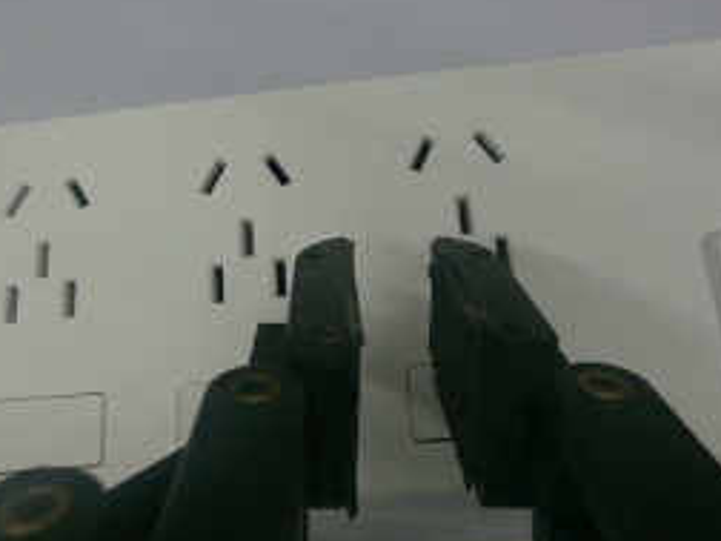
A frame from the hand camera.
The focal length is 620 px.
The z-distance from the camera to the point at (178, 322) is 12.2 cm.
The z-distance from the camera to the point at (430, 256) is 12.1 cm.
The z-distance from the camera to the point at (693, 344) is 11.4 cm.
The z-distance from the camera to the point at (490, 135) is 12.8 cm.
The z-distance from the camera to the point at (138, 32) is 17.1 cm.
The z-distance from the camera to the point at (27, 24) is 17.4 cm.
